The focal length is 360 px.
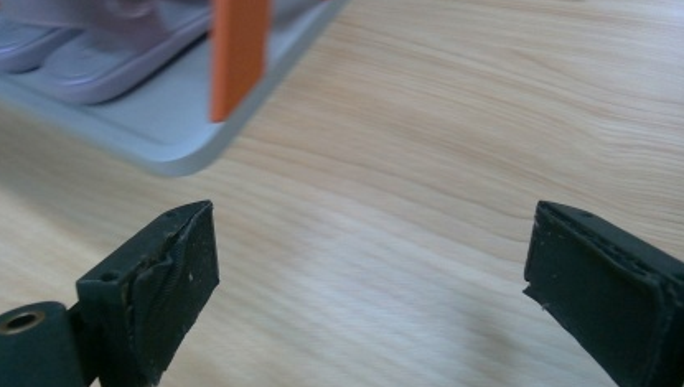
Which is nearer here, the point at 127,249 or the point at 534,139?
the point at 127,249

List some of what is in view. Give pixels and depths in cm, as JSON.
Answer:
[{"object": "orange latch", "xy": [241, 51], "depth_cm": 16.1}]

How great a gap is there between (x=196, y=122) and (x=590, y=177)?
0.176 m

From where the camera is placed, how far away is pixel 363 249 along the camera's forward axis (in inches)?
5.48

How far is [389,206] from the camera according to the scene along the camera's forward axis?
0.485ft

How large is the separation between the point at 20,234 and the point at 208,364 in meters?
0.113

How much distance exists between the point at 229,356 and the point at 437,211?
9.4cm

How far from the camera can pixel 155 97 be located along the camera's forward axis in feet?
0.615

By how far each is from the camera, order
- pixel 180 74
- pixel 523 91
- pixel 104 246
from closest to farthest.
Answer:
pixel 104 246 → pixel 523 91 → pixel 180 74

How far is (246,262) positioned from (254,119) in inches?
3.04

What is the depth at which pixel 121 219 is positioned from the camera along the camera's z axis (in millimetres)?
158

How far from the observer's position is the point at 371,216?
146mm

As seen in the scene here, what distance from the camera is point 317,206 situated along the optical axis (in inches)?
5.95

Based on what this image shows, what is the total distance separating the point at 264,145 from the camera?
0.565 feet

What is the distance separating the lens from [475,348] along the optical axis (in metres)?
0.117

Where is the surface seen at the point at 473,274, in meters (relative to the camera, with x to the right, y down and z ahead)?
(0.048, 0.029, 0.130)

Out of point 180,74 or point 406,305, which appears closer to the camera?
point 406,305

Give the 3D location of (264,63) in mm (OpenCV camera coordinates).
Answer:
(-39, -65, 179)
